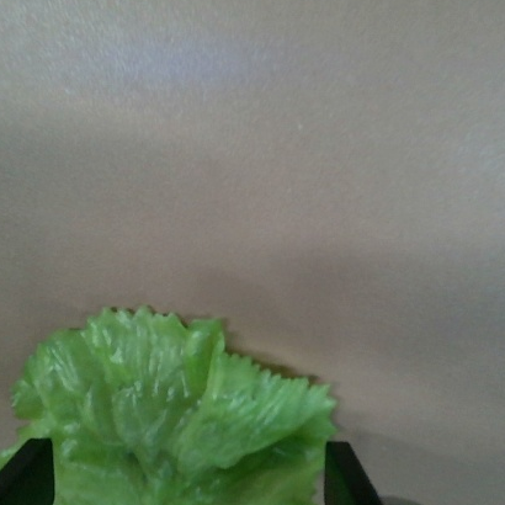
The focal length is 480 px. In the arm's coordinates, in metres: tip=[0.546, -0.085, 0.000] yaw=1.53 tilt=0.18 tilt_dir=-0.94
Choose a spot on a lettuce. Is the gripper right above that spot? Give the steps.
Lettuce: at (190, 448)
Spot straight below the gripper: (193, 452)
Gap right in the picture ≈ 0.000 m
Gap up in the picture ≈ 0.005 m
Picture right, in the arm's axes = (cos(yaw), sin(yaw)) = (cos(1.53), sin(1.53)) = (0.041, 0.999)
Picture up, in the arm's axes = (-sin(yaw), cos(yaw)) = (-0.999, 0.041)
Move = gap right × picture right + gap up × picture up = 0.000 × (0.041, 0.999) + 0.005 × (-0.999, 0.041) = (-0.005, 0.000) m
Target = tip + move = (0.546, -0.085) + (-0.005, 0.000) = (0.541, -0.085) m
Length of the move = √((-0.005)² + 0.000²) = 0.005 m
Lined up (within 0.02 m)? 0.005 < 0.02, so yes
